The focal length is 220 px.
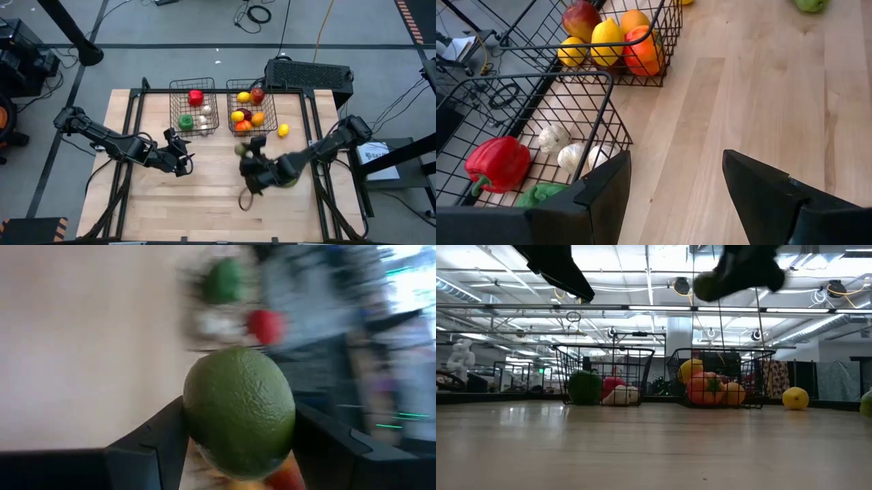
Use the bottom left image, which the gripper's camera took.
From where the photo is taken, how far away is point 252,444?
76mm

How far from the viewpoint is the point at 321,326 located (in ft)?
8.811

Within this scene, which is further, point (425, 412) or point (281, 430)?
point (425, 412)

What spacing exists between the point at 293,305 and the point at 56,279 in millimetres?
2960

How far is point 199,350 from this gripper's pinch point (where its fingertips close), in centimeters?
26.9

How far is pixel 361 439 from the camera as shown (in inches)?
2.63

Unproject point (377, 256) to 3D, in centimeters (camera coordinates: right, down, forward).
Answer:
(163.8, -117.1, 227.5)

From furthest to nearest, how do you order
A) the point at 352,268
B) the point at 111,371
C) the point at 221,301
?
the point at 352,268 > the point at 221,301 > the point at 111,371

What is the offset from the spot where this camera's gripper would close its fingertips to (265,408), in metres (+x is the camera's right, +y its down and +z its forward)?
(0.006, -0.005, -0.031)

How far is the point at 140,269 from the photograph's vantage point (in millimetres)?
315

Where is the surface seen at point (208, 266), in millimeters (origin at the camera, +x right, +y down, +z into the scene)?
(-22, -210, 446)

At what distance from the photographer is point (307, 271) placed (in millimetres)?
2725

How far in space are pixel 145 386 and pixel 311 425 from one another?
0.774ft

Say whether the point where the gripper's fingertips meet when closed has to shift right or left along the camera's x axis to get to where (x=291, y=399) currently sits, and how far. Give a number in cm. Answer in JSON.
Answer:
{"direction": "right", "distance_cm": 1.8}

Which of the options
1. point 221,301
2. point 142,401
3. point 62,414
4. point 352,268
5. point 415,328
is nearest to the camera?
point 62,414

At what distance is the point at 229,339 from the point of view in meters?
0.447

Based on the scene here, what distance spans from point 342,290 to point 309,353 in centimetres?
80.7

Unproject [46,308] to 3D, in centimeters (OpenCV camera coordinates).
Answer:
(-17.1, -6.0, 21.6)

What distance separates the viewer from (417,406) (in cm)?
221.9

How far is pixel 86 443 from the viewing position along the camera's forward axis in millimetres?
216

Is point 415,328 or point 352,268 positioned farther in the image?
point 352,268

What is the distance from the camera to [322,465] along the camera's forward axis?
0.241ft

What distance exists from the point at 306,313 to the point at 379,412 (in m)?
1.389

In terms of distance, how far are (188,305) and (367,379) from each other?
2656 mm

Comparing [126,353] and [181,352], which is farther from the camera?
[181,352]

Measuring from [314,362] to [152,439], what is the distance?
115.97 inches

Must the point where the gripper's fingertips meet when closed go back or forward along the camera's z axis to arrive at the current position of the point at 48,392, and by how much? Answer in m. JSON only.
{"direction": "forward", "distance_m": 0.093}
